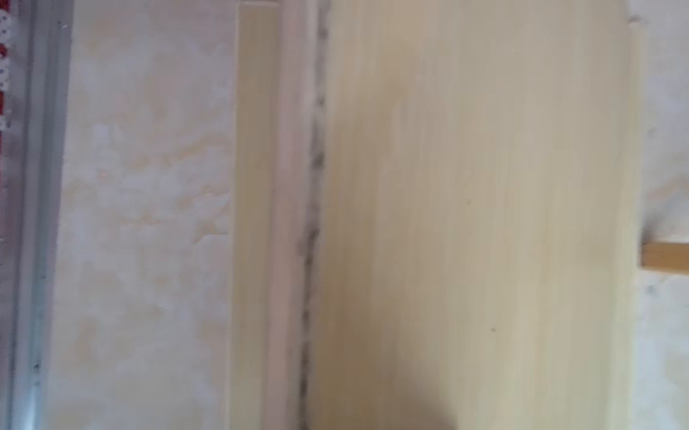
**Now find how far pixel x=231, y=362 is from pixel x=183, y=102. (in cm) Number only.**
17.9

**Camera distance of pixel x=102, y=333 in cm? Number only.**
29.4

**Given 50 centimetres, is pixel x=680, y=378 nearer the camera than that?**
Yes

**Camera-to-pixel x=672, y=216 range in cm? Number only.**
28.8

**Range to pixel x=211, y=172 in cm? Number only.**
30.0

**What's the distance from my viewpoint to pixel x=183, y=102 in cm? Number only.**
30.5

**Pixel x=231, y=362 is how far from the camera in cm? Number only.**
28.9

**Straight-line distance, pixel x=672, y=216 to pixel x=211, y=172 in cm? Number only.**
34.4

